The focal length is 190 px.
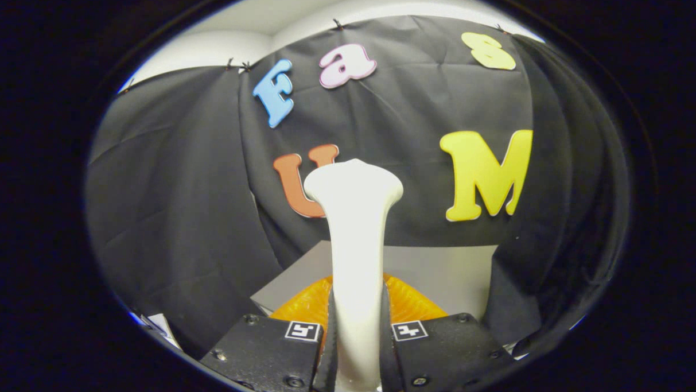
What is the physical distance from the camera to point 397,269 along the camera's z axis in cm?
32.8

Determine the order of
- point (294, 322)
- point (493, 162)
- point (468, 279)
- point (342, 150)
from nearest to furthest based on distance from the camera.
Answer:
point (294, 322) < point (468, 279) < point (493, 162) < point (342, 150)

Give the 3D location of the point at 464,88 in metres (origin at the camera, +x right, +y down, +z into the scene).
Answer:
(0.359, -0.400, 0.396)

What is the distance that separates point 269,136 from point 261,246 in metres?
0.584

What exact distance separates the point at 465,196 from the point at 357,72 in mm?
607

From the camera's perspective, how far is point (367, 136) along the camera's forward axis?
59.4 cm

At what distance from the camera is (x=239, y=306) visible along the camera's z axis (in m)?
0.596

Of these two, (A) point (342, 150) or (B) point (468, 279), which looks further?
(A) point (342, 150)

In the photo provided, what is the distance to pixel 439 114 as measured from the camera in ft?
1.521

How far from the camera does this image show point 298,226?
792 millimetres

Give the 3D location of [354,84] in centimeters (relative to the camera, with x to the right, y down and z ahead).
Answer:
(1.4, -45.5, 54.2)

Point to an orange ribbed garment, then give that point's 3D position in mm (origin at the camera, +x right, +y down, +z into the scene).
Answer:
(410, 302), at (35, 70, 85)

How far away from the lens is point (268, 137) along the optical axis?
0.722 meters

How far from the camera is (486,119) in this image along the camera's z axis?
39.9cm

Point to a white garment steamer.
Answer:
[356, 239]

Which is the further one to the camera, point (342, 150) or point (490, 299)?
point (342, 150)

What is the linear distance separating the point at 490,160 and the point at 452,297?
0.453 m

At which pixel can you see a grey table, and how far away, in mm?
(442,267), 301 mm

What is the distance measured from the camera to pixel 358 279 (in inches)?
3.99

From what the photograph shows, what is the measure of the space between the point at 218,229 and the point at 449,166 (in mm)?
899
